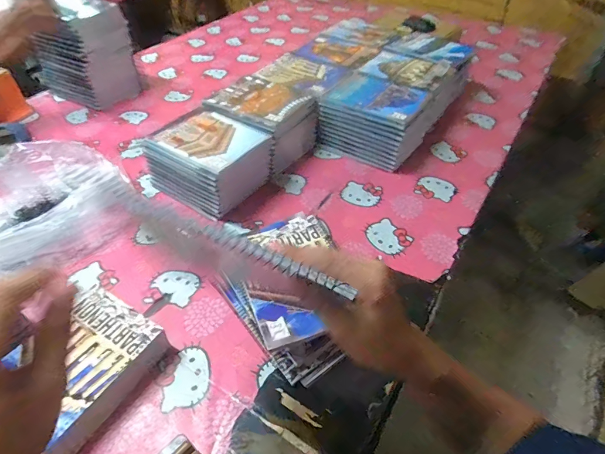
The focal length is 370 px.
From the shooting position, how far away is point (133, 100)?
106.1 centimetres

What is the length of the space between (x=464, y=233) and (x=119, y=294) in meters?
0.61

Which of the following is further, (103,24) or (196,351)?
(103,24)

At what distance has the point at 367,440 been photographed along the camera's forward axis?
0.46 metres

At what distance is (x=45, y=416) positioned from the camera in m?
0.21

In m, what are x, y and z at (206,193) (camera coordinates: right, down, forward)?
(-0.176, -0.062, 0.681)

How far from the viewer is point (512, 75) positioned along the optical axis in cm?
111.0

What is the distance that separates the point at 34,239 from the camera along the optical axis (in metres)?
0.62

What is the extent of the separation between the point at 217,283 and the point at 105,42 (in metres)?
0.79

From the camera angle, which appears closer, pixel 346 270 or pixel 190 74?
pixel 346 270

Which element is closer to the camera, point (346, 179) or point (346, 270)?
point (346, 270)

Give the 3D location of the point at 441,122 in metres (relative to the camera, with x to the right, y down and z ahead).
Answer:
(0.330, -0.247, 0.880)

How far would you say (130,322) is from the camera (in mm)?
509

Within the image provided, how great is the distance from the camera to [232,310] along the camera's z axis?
22.31 inches

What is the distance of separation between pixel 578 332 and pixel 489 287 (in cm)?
34.9

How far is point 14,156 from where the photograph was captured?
666mm

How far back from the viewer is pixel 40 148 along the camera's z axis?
2.226 feet

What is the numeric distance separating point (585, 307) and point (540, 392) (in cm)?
38.0

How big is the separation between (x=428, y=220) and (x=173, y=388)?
20.45 inches

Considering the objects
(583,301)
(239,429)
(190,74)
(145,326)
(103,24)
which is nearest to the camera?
(239,429)

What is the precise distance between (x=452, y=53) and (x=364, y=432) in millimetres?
986

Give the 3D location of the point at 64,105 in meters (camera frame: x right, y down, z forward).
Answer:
(-0.689, -0.350, 1.070)

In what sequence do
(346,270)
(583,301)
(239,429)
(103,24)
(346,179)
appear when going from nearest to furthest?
(346,270), (239,429), (346,179), (103,24), (583,301)
